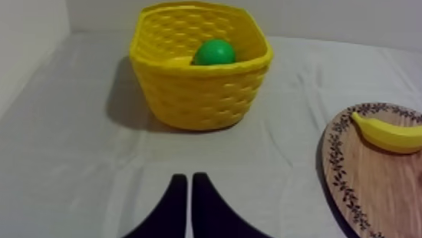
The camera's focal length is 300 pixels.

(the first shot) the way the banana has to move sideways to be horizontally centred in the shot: left.
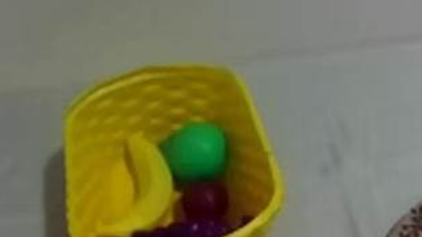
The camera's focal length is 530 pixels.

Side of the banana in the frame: left.
